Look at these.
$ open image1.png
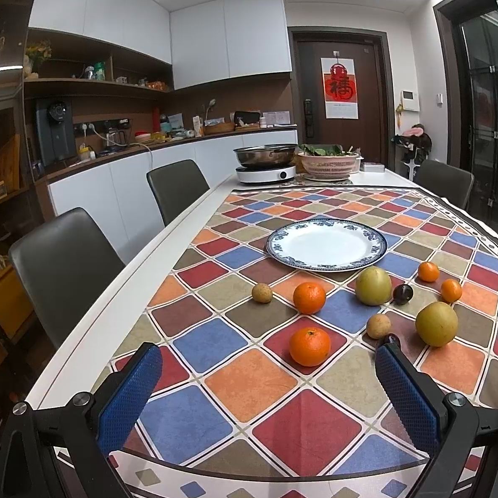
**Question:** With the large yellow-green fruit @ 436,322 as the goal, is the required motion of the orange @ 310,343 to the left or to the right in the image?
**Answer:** right

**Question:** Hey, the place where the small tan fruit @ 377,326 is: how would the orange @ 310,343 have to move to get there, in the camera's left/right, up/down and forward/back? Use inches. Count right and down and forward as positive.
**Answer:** [+3.0, -0.3, +0.8]

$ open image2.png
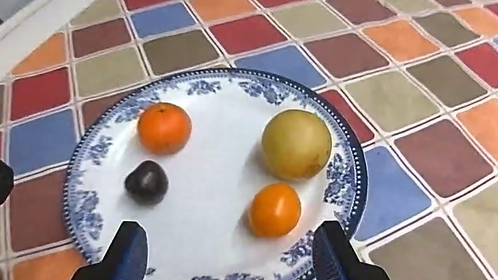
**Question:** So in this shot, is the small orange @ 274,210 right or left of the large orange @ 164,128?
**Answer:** right

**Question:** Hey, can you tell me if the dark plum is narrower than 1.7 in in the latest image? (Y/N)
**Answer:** Y

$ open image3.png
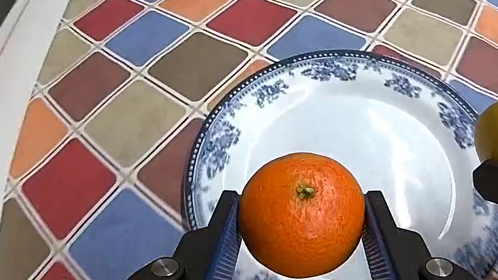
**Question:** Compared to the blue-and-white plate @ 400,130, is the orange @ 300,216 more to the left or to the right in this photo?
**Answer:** left

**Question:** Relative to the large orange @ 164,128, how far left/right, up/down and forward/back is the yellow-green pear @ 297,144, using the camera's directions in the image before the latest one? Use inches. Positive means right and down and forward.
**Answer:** [+3.6, +0.4, -1.4]

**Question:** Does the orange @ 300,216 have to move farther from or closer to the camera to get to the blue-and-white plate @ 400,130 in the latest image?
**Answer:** farther

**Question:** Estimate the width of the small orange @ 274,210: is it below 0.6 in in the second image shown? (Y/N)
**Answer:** N

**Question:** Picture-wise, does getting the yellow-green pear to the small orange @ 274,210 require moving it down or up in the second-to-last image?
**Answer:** down

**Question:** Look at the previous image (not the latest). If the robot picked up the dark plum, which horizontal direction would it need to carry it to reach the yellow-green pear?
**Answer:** right

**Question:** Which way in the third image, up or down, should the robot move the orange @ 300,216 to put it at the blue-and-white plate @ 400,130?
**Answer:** up

